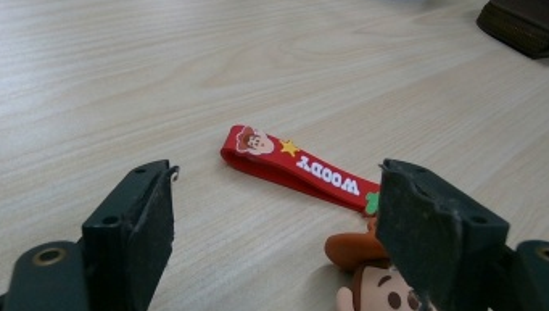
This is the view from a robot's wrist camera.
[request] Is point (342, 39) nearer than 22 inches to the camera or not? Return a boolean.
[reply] True
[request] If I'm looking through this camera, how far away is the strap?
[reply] It's roughly 6.2 inches from the lens.
